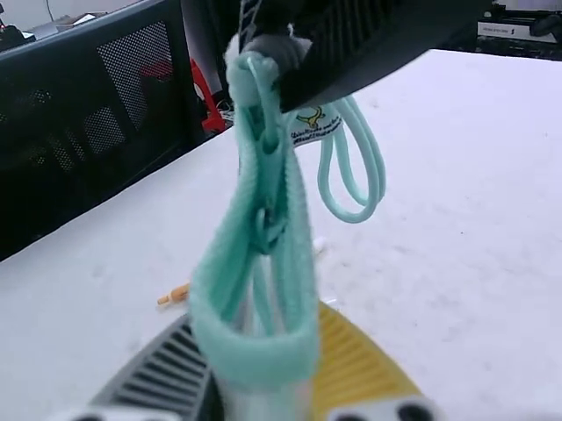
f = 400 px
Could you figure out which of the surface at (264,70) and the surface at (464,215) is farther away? surface at (464,215)
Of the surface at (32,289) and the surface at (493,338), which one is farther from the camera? surface at (32,289)
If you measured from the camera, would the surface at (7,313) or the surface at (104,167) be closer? surface at (7,313)
